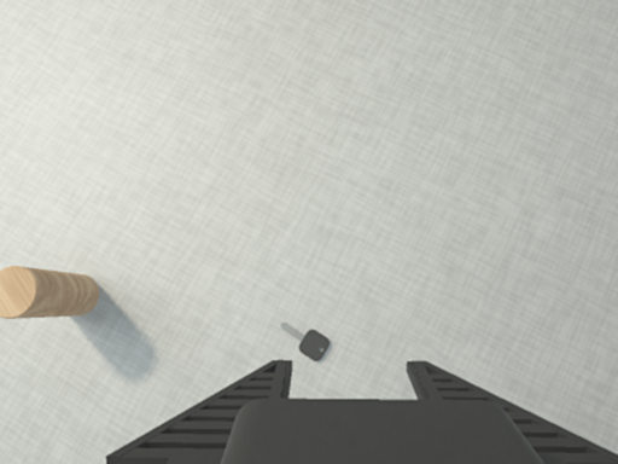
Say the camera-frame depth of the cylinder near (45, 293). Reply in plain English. The depth is 32.0 cm.
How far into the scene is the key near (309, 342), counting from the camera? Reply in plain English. Somewhere near 37.9 cm.
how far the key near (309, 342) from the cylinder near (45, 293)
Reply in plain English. Looks like 21.0 cm.
